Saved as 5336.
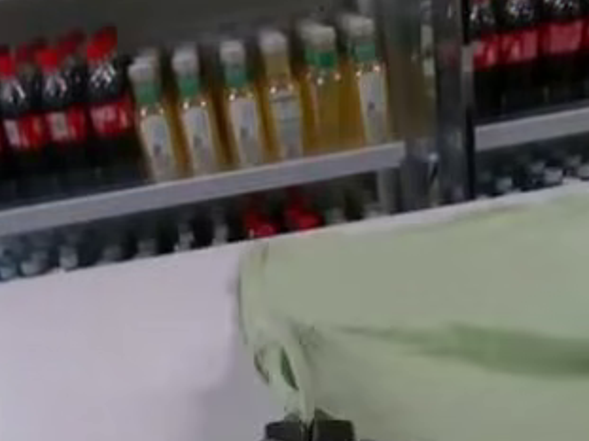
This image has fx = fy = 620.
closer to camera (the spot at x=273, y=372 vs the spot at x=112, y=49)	The spot at x=273, y=372
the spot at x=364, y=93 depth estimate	105.3 cm
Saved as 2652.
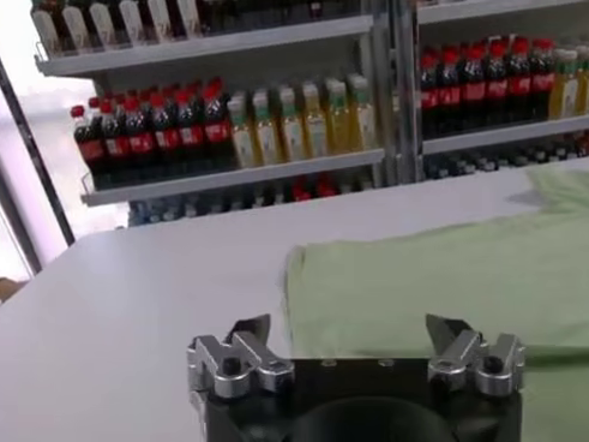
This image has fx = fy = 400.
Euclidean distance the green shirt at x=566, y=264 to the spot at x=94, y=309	52.5 cm
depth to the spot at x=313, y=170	117.0 cm
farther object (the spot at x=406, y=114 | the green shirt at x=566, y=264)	The spot at x=406, y=114
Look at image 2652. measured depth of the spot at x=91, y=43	108.3 cm
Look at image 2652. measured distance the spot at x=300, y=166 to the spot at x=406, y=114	33.2 cm
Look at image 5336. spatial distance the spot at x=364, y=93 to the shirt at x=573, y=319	73.8 cm
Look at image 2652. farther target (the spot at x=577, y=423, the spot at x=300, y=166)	The spot at x=300, y=166
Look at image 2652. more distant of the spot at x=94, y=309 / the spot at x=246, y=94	The spot at x=246, y=94
